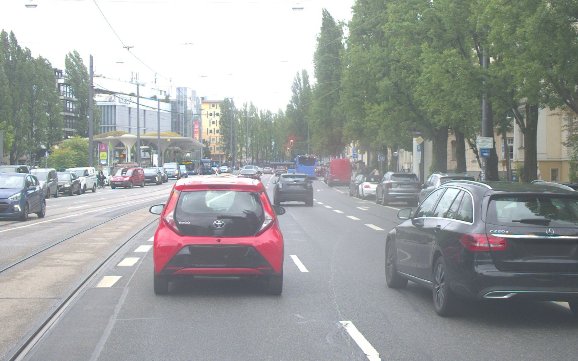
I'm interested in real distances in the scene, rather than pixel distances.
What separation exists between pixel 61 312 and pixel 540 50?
28.0m

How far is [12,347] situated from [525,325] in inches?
211

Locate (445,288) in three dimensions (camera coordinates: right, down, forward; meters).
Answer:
(1.75, 1.22, 11.39)

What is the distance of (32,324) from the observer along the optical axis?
10416 millimetres

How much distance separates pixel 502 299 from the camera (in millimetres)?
9801

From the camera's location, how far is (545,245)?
973cm

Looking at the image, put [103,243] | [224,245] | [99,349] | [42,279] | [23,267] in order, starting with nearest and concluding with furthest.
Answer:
[99,349], [224,245], [42,279], [23,267], [103,243]

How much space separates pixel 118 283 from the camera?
1404 cm

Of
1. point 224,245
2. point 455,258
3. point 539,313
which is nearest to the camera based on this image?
point 539,313

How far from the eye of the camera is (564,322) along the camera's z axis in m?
10.9

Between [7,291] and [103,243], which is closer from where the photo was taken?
[7,291]

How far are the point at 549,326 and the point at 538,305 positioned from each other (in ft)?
3.40

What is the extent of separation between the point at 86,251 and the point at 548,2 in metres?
22.0

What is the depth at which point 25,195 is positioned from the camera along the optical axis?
31.9 m

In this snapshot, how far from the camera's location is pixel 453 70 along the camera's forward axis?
154 ft

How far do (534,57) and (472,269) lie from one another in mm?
27854

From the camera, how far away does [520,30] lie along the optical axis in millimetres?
36165

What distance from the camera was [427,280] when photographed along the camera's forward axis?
1222 cm

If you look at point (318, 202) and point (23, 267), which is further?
point (318, 202)

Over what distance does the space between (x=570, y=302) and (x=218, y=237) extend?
412 cm

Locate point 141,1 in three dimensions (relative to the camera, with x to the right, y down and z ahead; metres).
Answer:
(-7.23, -8.64, 51.24)

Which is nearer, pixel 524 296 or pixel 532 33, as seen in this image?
pixel 524 296

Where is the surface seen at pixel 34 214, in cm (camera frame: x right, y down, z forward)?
(-786, 116, 3208)
